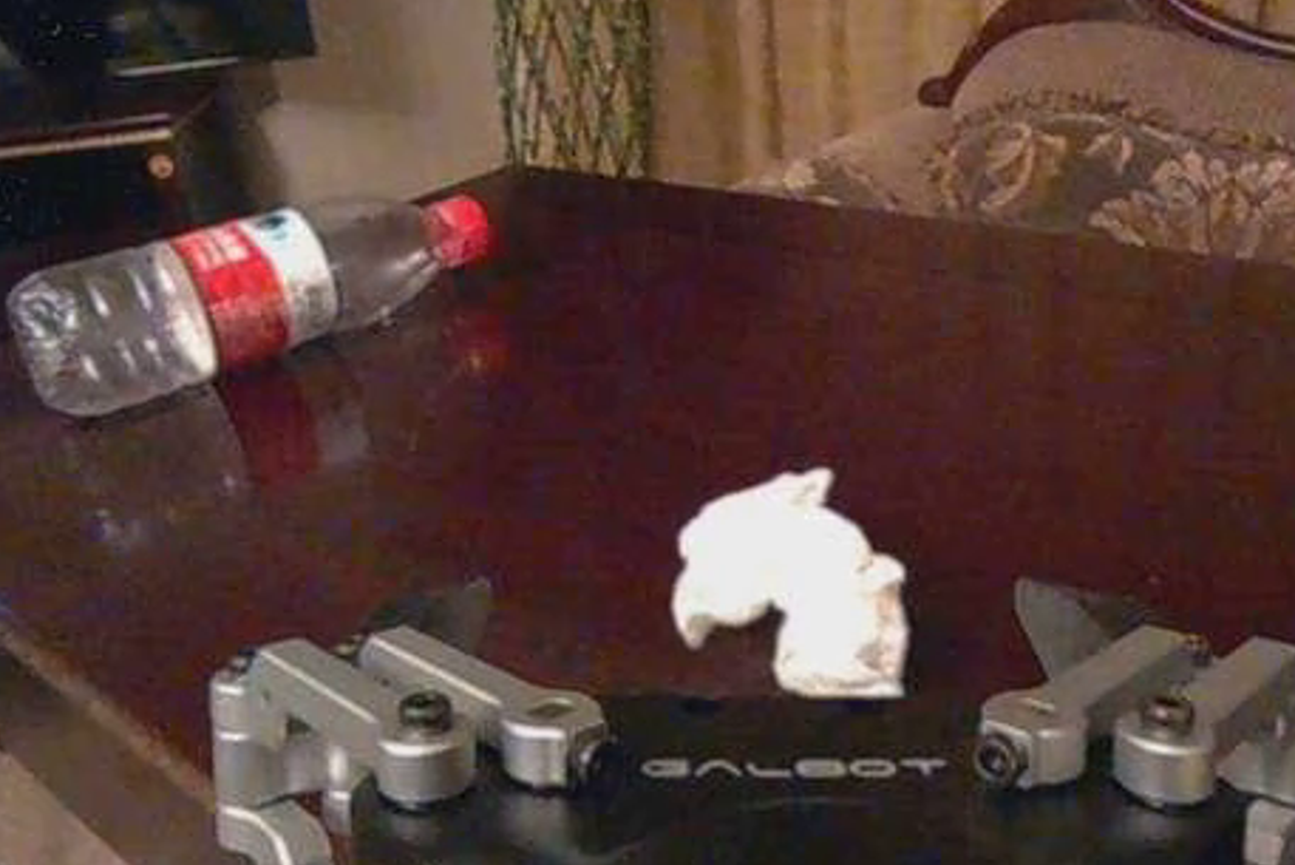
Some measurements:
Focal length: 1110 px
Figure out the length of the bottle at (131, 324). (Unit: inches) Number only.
8.2
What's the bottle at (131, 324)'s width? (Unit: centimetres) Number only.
5.9
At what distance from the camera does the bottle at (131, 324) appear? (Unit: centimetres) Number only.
44.1
